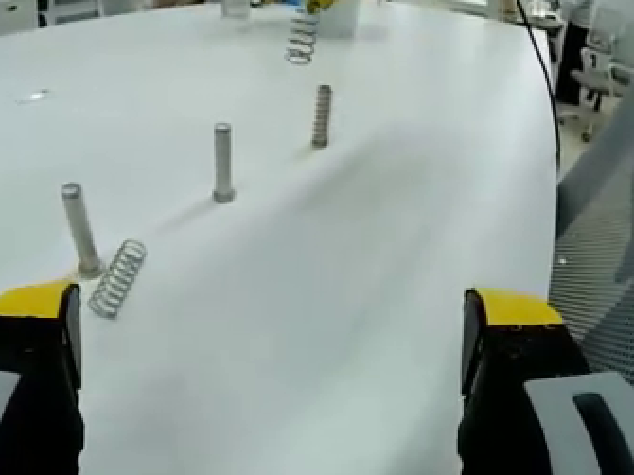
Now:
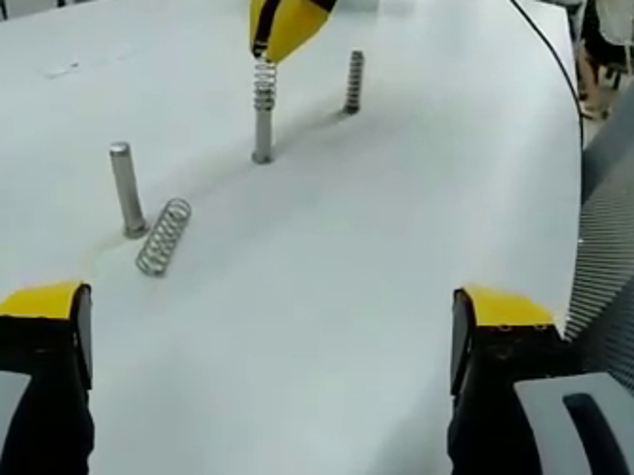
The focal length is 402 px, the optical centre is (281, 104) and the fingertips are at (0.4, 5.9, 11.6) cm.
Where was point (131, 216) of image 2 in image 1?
[86, 256]
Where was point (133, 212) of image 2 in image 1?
[88, 252]
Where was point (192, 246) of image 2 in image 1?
[148, 287]
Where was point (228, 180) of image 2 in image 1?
[188, 219]
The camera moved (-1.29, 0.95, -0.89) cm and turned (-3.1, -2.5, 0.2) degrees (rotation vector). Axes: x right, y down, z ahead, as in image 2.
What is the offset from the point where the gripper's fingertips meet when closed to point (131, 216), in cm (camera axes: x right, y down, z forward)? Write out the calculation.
Match in image 1: (86, 256)
Lens distortion: too large to triangulate
Depth by eye ~ 21.1 cm
Right of the camera ~ -8.5 cm
Down from the camera ~ 6.4 cm
Offset = (right, down, depth) - fingertips = (-8.5, 6.4, 21.1) - (0.4, 5.9, 11.6) = (-8.9, 0.5, 9.5) cm
Is that point where the fingertips would close? no
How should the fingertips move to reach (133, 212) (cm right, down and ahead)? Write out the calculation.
Match in image 1: (88, 252)
Lens distortion: too large to triangulate
Depth by eye ~ 21.1 cm
Right of the camera ~ -8.4 cm
Down from the camera ~ 6.1 cm
Offset = (right, down, depth) - fingertips = (-8.4, 6.1, 21.1) - (0.4, 5.9, 11.6) = (-8.8, 0.2, 9.5) cm
Is that point where the fingertips would close? no
